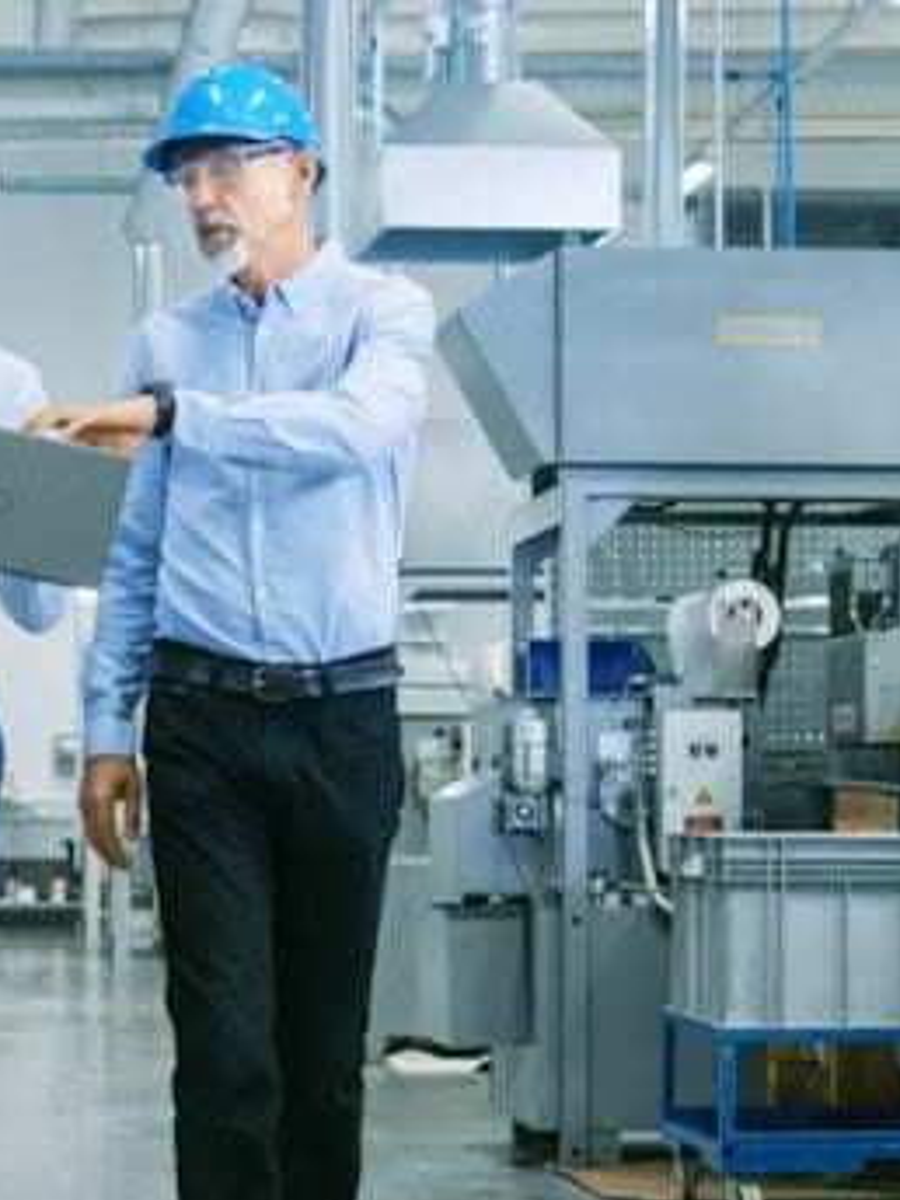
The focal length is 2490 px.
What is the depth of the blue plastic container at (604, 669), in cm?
538.7
